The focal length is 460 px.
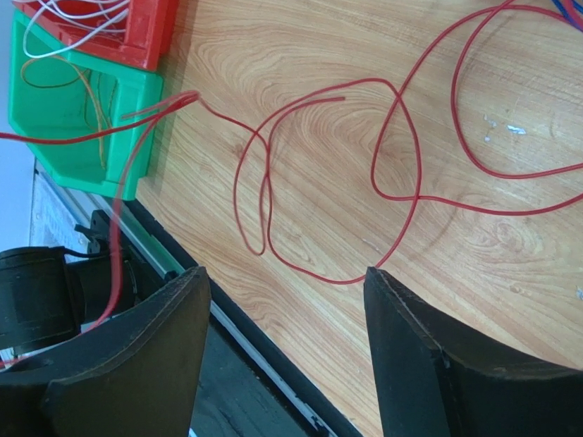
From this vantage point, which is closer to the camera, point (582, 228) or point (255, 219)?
point (582, 228)

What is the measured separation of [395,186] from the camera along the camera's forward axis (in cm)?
26.0

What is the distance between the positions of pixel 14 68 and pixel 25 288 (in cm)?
23.2

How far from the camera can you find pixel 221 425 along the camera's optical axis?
1.338 ft

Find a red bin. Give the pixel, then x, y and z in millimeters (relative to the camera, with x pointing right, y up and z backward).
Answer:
(143, 15), at (-115, 157, -352)

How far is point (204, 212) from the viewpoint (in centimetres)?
39.0

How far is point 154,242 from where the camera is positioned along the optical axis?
462 millimetres

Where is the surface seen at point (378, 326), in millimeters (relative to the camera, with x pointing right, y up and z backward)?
(23, -28, -119)

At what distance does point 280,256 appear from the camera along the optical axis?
0.332 m

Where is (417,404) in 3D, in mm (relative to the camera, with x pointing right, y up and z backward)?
(23, -35, -84)

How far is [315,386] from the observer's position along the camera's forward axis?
0.327m

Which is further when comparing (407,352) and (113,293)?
(113,293)

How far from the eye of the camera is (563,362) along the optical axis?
0.687ft

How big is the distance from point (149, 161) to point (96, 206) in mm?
140

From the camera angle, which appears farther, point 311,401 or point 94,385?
point 311,401

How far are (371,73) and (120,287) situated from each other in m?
0.323

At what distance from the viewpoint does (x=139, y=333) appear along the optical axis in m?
0.088

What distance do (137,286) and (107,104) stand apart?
194 millimetres
